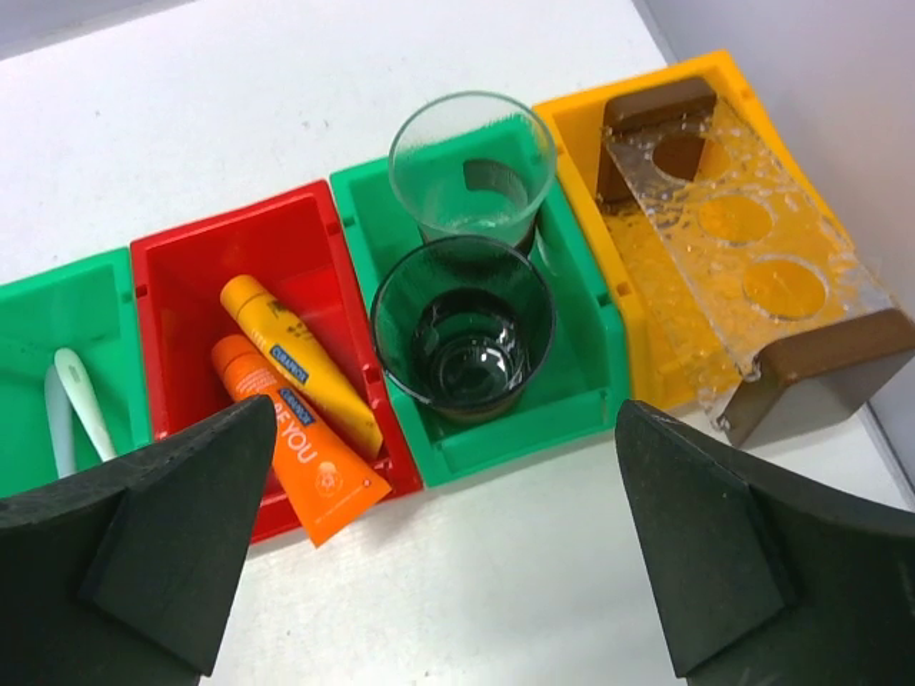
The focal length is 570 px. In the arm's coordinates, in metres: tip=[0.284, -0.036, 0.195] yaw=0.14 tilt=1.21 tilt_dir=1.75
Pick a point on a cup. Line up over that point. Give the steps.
Cup: pixel (462, 310)
Spot straight below the gripper: (485, 482)
Gap right in the image ≈ -0.007 m
Gap up in the image ≈ 0.084 m
Image right, in the arm's axes = (cos(yaw), sin(yaw)) = (cos(0.14), sin(0.14)) = (0.990, 0.140)
Image up, in the arm's axes = (-sin(yaw), cos(yaw)) = (-0.140, 0.990)
Move = gap right × image right + gap up × image up = -0.007 × (0.990, 0.140) + 0.084 × (-0.140, 0.990) = (-0.019, 0.082) m
New position = tip + move = (0.284, -0.036) + (-0.019, 0.082) = (0.265, 0.046) m
Length of the move = √((-0.019)² + 0.082²) = 0.084 m
Lined up already (within 0.02 m)? 0.084 ≥ 0.02, so no
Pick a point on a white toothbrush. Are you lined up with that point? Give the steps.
White toothbrush: pixel (72, 370)
Spot straight below the gripper: (485, 482)
Gap right in the image ≈ -0.268 m
Gap up in the image ≈ 0.070 m
Image right, in the arm's axes = (cos(yaw), sin(yaw)) = (cos(0.14), sin(0.14)) = (0.990, 0.140)
Image up, in the arm's axes = (-sin(yaw), cos(yaw)) = (-0.140, 0.990)
Move = gap right × image right + gap up × image up = -0.268 × (0.990, 0.140) + 0.070 × (-0.140, 0.990) = (-0.275, 0.032) m
New position = tip + move = (0.284, -0.036) + (-0.275, 0.032) = (0.009, -0.004) m
Length of the move = √((-0.275)² + 0.032²) = 0.277 m
Lined up (within 0.02 m)? 0.277 ≥ 0.02, so no
